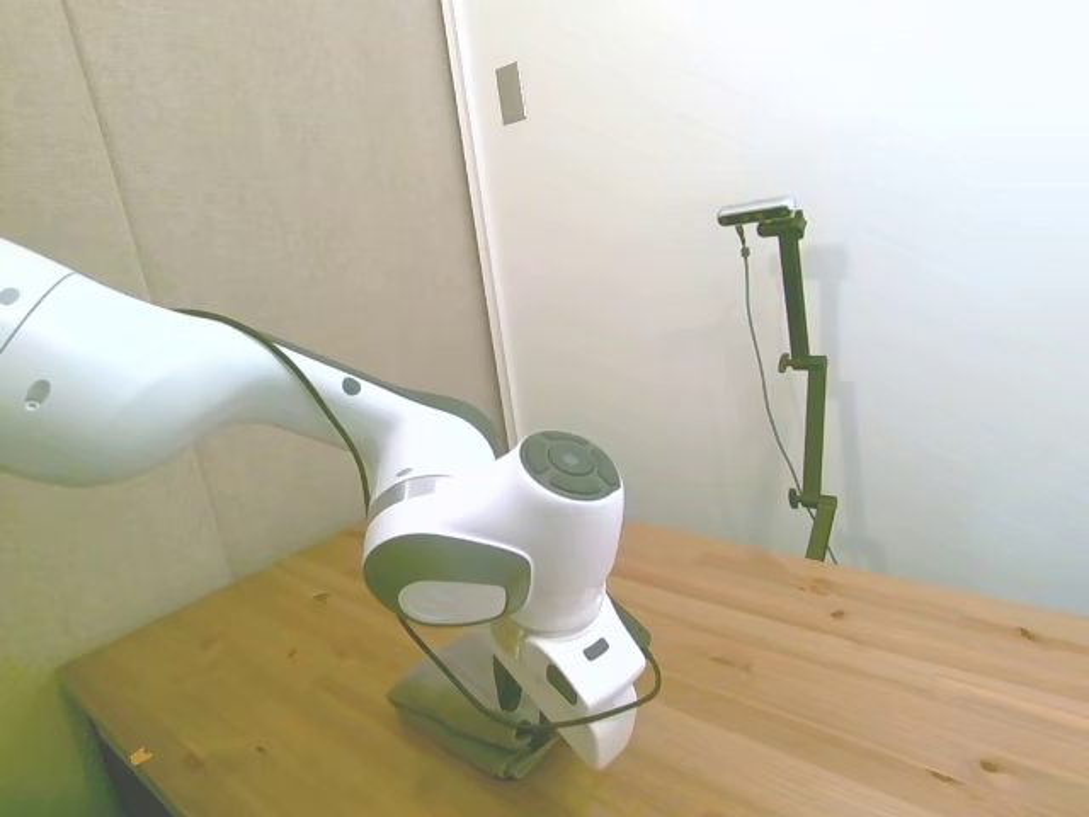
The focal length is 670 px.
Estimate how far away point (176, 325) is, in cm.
37.8
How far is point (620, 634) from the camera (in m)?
0.506
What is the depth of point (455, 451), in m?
0.477
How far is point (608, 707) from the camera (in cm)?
49.2
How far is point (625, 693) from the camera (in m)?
0.502
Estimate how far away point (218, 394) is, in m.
0.394
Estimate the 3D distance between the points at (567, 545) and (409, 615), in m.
0.114
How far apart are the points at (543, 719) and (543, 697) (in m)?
0.045
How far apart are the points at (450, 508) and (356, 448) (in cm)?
12.6
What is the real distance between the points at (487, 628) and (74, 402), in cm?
38.0
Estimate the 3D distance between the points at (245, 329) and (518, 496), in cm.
21.3
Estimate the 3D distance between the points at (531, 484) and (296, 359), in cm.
18.5
